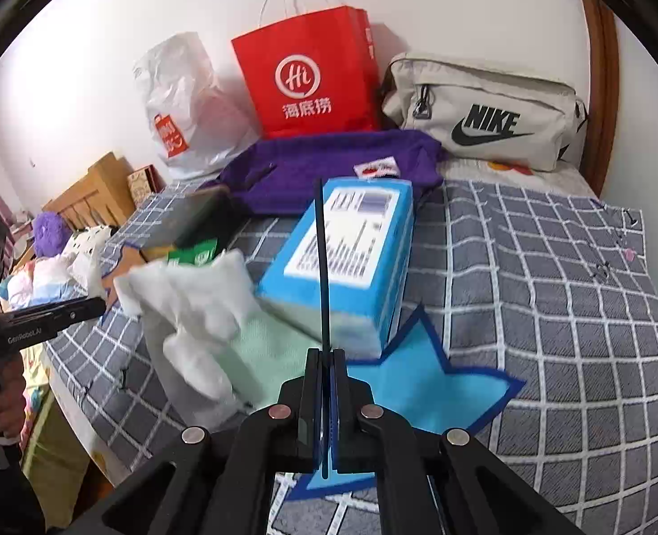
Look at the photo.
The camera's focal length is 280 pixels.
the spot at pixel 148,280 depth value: 16.4 cm
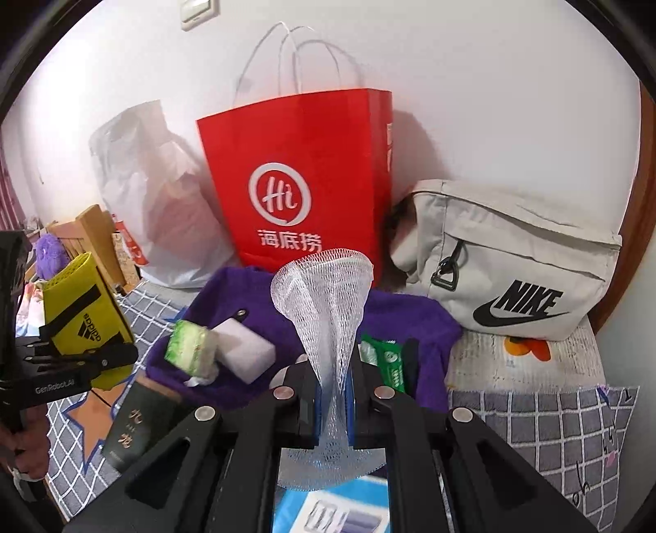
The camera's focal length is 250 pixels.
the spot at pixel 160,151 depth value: 26.1 cm
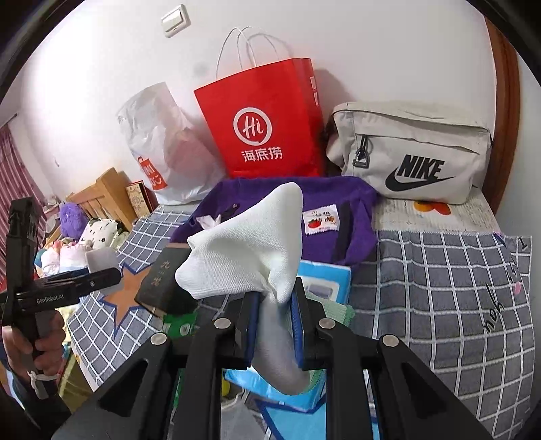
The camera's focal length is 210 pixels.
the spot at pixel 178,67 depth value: 40.4 cm
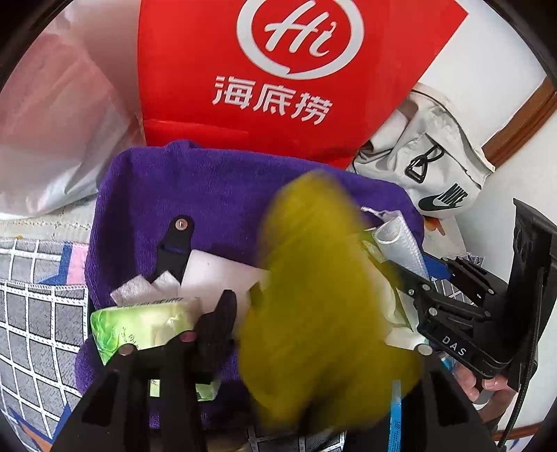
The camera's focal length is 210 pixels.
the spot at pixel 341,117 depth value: 16.2 cm
